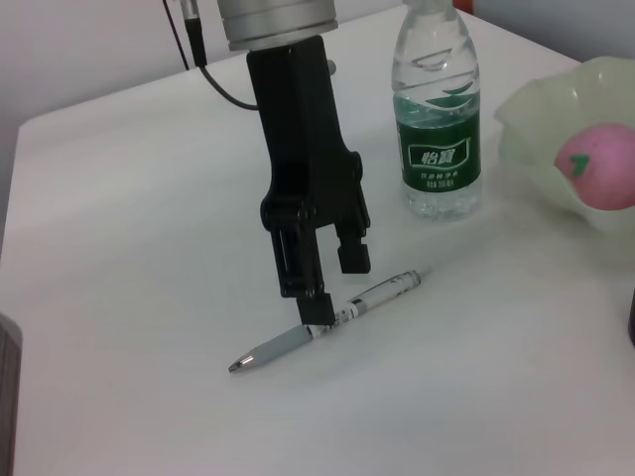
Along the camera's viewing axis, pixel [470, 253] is 42.7 cm out.
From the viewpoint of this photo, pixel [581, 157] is 41.0 cm away.
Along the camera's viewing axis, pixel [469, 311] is 38.3 cm out.
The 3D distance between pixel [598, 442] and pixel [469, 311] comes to 10.9 cm.
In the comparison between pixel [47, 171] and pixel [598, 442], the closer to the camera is pixel [598, 442].
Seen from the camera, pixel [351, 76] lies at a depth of 71.6 cm.
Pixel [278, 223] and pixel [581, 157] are 22.8 cm apart.
